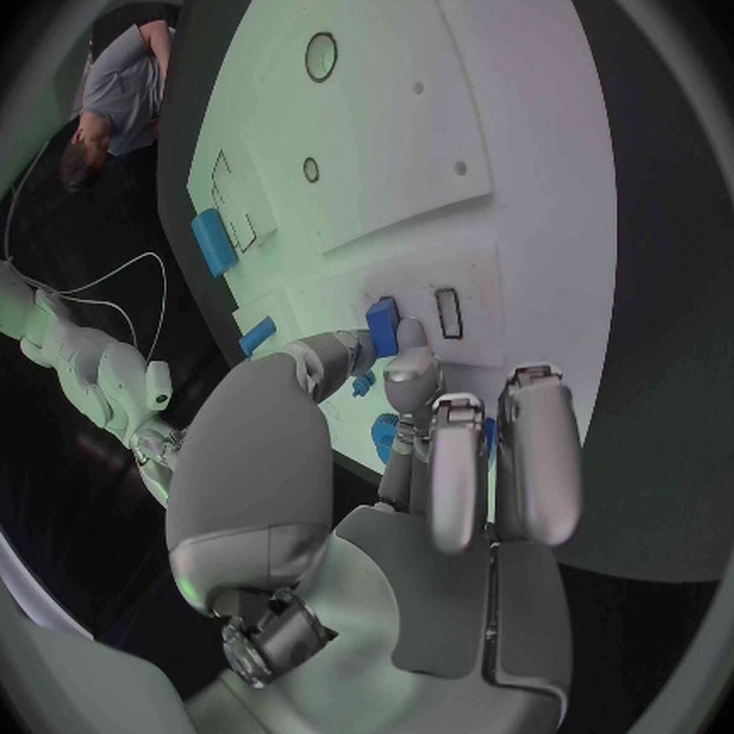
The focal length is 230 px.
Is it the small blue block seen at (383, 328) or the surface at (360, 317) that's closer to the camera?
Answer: the small blue block seen at (383, 328)
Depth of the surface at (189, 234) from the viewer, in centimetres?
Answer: 29.8 centimetres
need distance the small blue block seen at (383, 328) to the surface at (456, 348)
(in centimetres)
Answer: 4.0 centimetres
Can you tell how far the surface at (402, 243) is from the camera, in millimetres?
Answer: 112 millimetres
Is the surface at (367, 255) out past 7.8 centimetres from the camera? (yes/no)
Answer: yes
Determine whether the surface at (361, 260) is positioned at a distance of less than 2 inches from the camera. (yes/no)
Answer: no
